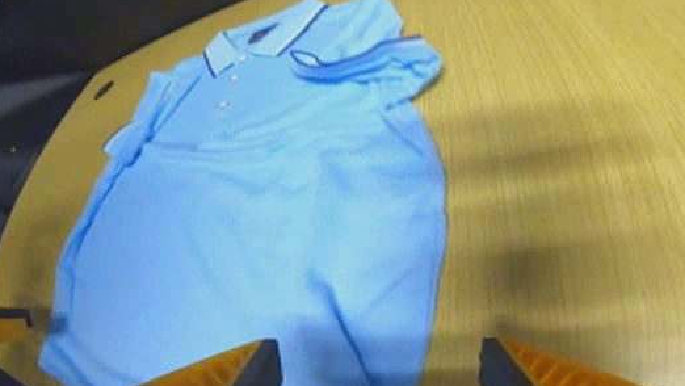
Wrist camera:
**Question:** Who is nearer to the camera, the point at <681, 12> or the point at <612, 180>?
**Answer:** point at <612, 180>

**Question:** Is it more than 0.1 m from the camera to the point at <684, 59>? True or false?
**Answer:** True.

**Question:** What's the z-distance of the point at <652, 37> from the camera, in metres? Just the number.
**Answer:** 0.258

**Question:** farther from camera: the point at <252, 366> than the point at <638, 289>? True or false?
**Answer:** False.

